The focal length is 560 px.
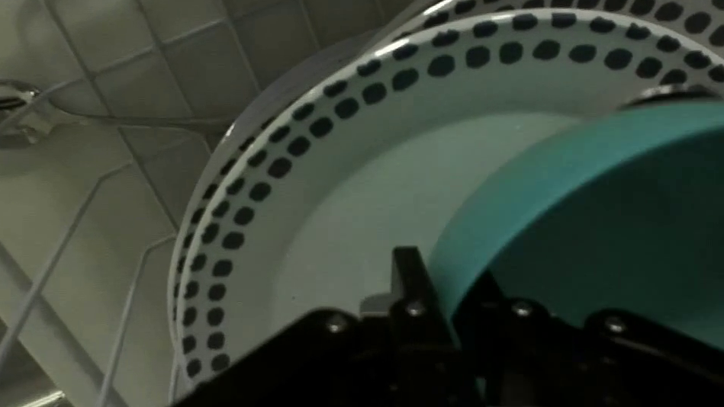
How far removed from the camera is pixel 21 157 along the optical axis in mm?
259

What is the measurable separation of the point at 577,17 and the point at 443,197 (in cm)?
7.3

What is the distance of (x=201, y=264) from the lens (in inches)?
7.73

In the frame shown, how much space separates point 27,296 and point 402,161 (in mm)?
219

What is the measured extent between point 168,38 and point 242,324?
0.135 meters

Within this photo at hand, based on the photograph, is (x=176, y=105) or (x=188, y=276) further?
(x=176, y=105)

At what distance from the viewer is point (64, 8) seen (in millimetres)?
241

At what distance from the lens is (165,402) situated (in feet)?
1.118

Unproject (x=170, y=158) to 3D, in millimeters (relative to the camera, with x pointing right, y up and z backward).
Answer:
(-95, 22, -273)

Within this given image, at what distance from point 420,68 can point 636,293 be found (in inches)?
4.65

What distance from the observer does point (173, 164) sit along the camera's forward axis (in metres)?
0.274

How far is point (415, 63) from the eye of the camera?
0.591ft

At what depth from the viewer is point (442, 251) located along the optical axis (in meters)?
0.167

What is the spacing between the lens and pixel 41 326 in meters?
0.294

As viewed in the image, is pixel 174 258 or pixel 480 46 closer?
pixel 480 46

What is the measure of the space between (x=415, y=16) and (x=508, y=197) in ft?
0.255

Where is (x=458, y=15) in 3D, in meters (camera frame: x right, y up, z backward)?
(0.032, 0.063, -0.192)

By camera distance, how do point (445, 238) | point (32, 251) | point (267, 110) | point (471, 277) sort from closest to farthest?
point (471, 277)
point (445, 238)
point (267, 110)
point (32, 251)

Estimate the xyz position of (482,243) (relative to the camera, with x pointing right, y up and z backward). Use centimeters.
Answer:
(3.1, -1.0, -14.6)

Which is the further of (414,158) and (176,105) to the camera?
(176,105)

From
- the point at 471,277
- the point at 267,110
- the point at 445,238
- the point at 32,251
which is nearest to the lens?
the point at 471,277

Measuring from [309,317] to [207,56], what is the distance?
7.00 inches

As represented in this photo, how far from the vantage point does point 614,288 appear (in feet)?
0.700
